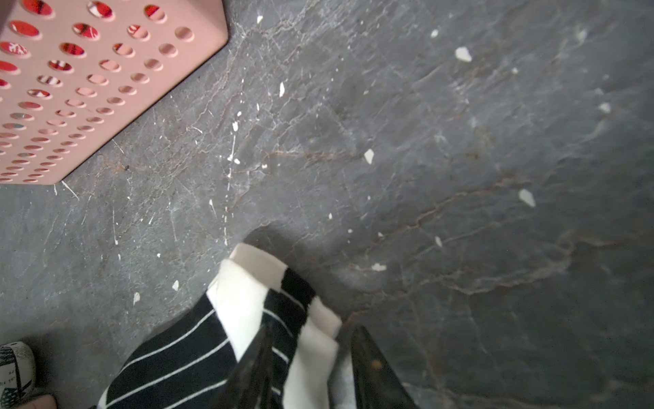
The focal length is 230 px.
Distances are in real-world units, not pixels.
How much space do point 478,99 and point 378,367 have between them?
0.10 meters

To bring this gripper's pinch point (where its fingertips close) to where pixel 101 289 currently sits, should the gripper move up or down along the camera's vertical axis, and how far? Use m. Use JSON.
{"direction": "down", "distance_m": 0.021}

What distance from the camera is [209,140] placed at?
0.15 metres

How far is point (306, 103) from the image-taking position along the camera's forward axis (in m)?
0.12

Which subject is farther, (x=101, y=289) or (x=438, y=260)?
(x=101, y=289)

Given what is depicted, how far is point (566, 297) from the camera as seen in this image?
7.8cm

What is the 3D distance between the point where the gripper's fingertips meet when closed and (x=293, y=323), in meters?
0.01

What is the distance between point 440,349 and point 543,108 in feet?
0.30

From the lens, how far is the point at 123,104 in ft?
0.53

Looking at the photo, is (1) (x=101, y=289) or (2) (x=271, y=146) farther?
(1) (x=101, y=289)

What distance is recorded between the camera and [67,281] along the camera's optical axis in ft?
0.78

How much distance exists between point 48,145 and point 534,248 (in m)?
0.31

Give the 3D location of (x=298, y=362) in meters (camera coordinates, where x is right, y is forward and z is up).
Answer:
(-0.007, 0.098, -0.063)

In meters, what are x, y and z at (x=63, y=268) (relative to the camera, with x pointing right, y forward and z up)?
(-0.266, 0.242, -0.063)

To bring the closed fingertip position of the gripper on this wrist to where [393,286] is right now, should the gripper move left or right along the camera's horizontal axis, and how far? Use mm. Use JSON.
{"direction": "right", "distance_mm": 34}

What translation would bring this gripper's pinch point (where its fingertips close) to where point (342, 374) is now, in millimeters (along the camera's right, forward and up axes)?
(13, 15, -26)

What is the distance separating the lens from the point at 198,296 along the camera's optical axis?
0.504ft

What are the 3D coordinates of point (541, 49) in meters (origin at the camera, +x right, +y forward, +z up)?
(0.080, 0.081, 0.051)

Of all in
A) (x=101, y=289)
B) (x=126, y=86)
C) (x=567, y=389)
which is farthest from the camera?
(x=101, y=289)

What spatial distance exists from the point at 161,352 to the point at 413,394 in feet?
0.52

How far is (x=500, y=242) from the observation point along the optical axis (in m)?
0.09

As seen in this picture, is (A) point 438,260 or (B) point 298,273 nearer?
(A) point 438,260

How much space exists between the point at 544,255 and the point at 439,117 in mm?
60

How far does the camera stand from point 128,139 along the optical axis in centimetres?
19.1

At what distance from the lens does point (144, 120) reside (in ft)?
0.59

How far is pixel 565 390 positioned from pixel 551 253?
0.141 ft

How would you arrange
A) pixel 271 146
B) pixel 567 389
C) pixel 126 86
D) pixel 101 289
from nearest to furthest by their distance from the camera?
pixel 567 389 < pixel 271 146 < pixel 126 86 < pixel 101 289
